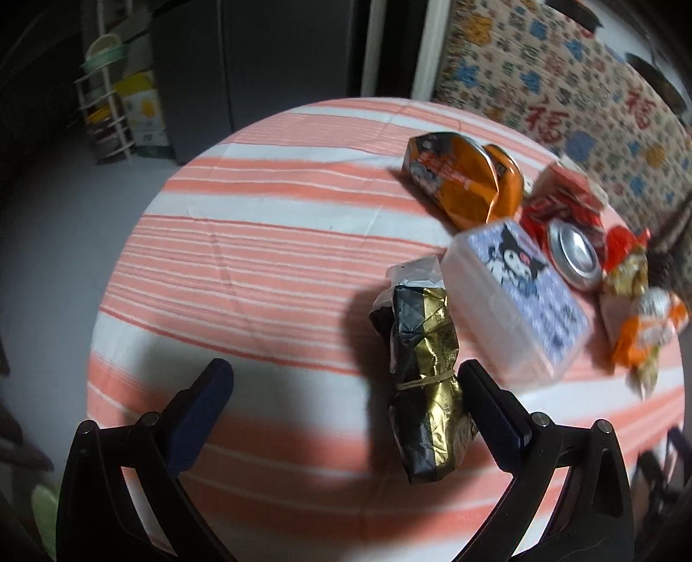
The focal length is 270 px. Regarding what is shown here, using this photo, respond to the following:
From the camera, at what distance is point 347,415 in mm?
112

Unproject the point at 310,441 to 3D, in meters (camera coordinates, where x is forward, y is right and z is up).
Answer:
(0.104, -0.015, -0.068)

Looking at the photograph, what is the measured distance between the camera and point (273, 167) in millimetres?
206

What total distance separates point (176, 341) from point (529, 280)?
0.189 meters

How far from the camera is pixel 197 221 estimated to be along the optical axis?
17.0cm

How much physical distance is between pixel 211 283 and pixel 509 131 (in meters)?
0.487

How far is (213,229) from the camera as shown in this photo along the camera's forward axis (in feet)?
0.545

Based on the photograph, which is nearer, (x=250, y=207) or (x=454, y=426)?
(x=454, y=426)

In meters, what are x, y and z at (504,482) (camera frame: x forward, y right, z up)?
(0.092, 0.082, -0.100)

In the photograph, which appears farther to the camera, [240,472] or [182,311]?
[182,311]

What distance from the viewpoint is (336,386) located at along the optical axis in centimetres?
11.9

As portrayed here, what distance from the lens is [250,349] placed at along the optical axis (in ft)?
0.411

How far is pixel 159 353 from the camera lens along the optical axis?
11.9 cm

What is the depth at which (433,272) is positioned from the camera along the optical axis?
107 millimetres

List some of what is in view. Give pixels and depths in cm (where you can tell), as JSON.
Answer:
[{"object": "orange-and-clear wrapper", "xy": [640, 320]}, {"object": "striped tablecloth", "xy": [260, 260], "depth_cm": 15.5}, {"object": "black-and-gold foil packet", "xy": [426, 381], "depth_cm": 9.0}, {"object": "crushed red can", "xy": [567, 234], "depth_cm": 15.6}, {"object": "cartoon label", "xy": [519, 298], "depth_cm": 10.9}, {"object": "rack", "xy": [104, 108]}]

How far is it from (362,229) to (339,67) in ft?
2.090

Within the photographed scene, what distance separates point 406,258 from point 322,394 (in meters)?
0.093

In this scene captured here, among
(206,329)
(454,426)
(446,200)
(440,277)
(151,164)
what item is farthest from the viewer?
(151,164)
